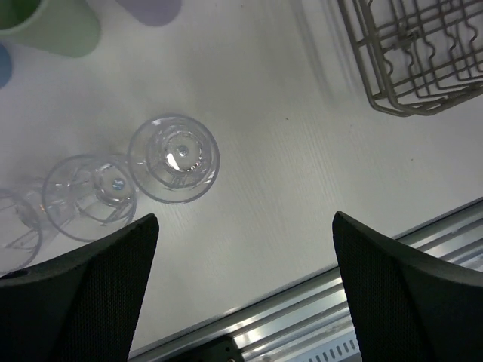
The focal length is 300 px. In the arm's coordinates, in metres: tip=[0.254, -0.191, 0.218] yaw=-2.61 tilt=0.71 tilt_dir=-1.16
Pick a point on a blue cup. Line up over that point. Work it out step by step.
Blue cup: at (5, 62)
Where the gripper would land: (225, 166)
Offset right in the image ≈ -0.232 m
Offset up in the image ≈ 0.115 m
Image right, in the arm's axes = (cos(yaw), sin(yaw)) = (cos(-2.61), sin(-2.61)) = (-0.862, -0.507)
Image up, in the arm's axes = (-sin(yaw), cos(yaw)) = (0.507, -0.862)
Move = offset right * image right + offset up * image up = -0.232 * (-0.862, -0.507) + 0.115 * (0.507, -0.862) = (0.258, 0.018) m
New position = tip + move = (0.254, -0.191) + (0.258, 0.018) = (0.512, -0.173) m
Distance to move = sqrt(0.258^2 + 0.018^2) = 0.259 m
Already lined up (within 0.02 m)? 0.259 >= 0.02, so no
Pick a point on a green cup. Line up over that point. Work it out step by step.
Green cup: at (61, 26)
Where the gripper would land: (225, 166)
Offset right in the image ≈ -0.136 m
Offset up in the image ≈ 0.128 m
Image right, in the arm's axes = (cos(yaw), sin(yaw)) = (cos(-2.61), sin(-2.61)) = (-0.862, -0.507)
Image up, in the arm's axes = (-sin(yaw), cos(yaw)) = (0.507, -0.862)
Move = offset right * image right + offset up * image up = -0.136 * (-0.862, -0.507) + 0.128 * (0.507, -0.862) = (0.182, -0.041) m
New position = tip + move = (0.254, -0.191) + (0.182, -0.041) = (0.436, -0.232) m
Distance to move = sqrt(0.182^2 + (-0.041)^2) = 0.187 m
Already lined up (within 0.02 m)? 0.187 >= 0.02, so no
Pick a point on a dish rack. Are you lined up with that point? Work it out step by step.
Dish rack: at (418, 48)
Where the gripper would land: (225, 166)
Offset right in the image ≈ 0.238 m
Offset up in the image ≈ 0.143 m
Image right, in the arm's axes = (cos(yaw), sin(yaw)) = (cos(-2.61), sin(-2.61)) = (-0.862, -0.507)
Image up, in the arm's axes = (-sin(yaw), cos(yaw)) = (0.507, -0.862)
Move = offset right * image right + offset up * image up = 0.238 * (-0.862, -0.507) + 0.143 * (0.507, -0.862) = (-0.133, -0.244) m
New position = tip + move = (0.254, -0.191) + (-0.133, -0.244) = (0.121, -0.435) m
Distance to move = sqrt((-0.133)^2 + (-0.244)^2) = 0.278 m
Lined up (within 0.02 m)? 0.278 >= 0.02, so no
